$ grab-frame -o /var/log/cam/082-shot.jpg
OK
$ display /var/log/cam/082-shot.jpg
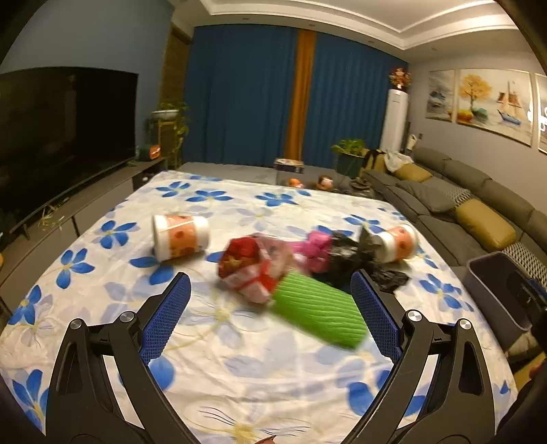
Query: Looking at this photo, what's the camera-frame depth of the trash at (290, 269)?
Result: 25.1 centimetres
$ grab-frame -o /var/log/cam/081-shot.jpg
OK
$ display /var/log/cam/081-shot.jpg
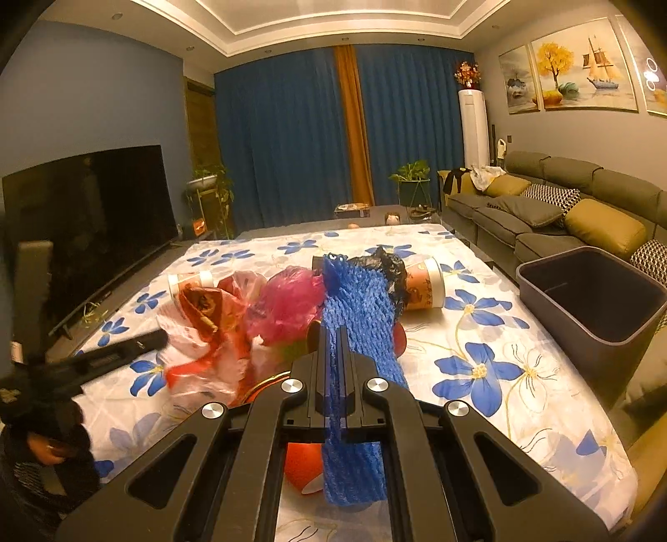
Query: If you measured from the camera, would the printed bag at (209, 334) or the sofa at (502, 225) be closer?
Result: The printed bag
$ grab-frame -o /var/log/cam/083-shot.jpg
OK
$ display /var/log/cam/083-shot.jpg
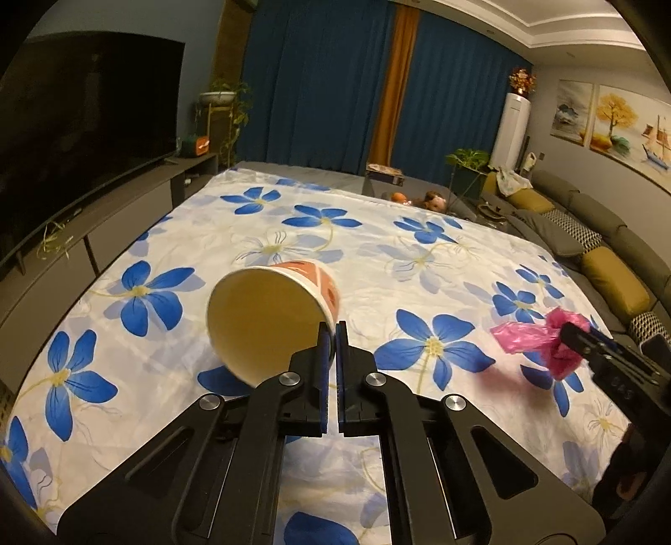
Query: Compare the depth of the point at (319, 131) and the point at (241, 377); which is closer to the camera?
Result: The point at (241, 377)
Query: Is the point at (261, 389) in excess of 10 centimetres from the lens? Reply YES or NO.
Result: NO
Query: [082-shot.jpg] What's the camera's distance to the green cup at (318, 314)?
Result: 20.1 centimetres
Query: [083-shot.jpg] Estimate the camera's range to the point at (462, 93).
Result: 224.6 centimetres
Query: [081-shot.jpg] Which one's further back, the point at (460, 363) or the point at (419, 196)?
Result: The point at (419, 196)
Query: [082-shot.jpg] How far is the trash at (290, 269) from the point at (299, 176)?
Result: 141.0 centimetres
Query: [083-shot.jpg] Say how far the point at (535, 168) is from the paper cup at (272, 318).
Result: 329.7 centimetres
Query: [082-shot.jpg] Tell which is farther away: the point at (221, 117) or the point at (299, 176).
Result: The point at (221, 117)
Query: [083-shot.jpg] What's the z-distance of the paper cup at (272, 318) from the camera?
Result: 13.4 centimetres
